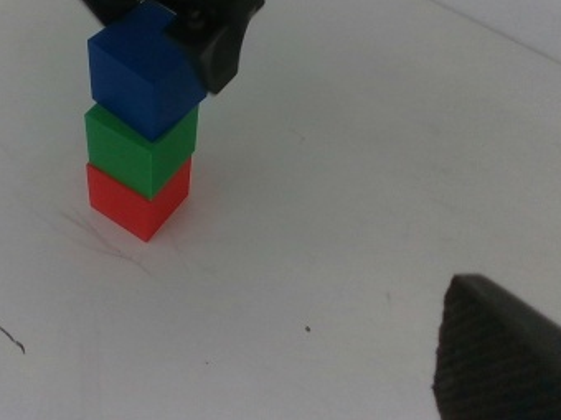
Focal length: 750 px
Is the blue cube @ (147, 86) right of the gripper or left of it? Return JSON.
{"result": "left"}
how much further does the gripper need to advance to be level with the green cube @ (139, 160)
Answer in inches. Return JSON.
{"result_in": 12.3}
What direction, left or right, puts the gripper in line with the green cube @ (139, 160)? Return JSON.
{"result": "left"}
